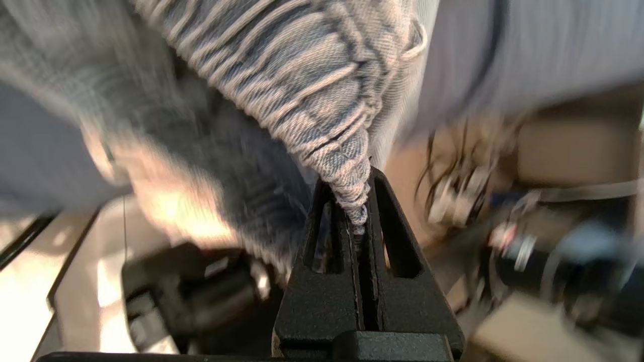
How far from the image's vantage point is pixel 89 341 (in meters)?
0.508

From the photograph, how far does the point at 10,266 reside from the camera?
1.940ft

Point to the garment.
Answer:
(311,76)

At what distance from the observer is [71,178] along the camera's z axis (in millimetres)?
221

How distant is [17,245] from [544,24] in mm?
869

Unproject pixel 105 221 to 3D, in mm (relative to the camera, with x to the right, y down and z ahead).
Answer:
(-329, 55, 490)

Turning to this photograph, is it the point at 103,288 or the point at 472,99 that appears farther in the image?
the point at 103,288

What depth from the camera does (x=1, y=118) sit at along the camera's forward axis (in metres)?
0.183

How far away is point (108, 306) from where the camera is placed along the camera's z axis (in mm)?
513

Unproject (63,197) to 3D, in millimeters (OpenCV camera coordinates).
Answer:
(-183, 8, 228)

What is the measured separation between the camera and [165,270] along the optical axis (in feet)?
1.788

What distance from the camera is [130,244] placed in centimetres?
51.2

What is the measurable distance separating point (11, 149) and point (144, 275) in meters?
0.391

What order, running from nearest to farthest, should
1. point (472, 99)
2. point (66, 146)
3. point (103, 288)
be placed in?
point (66, 146), point (472, 99), point (103, 288)

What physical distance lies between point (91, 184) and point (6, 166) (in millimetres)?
48

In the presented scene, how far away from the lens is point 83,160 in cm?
21.8

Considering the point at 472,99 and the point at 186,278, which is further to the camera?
the point at 186,278
